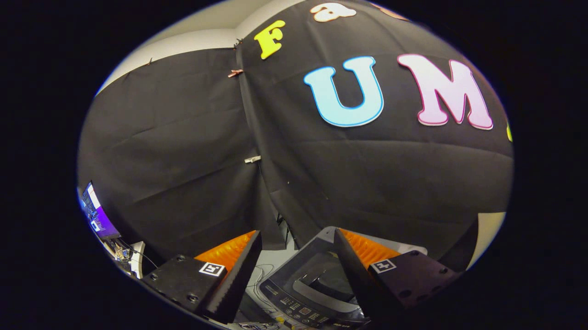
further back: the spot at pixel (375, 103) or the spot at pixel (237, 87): spot at pixel (237, 87)
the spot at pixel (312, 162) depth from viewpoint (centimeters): 74.1
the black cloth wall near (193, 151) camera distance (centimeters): 67.3
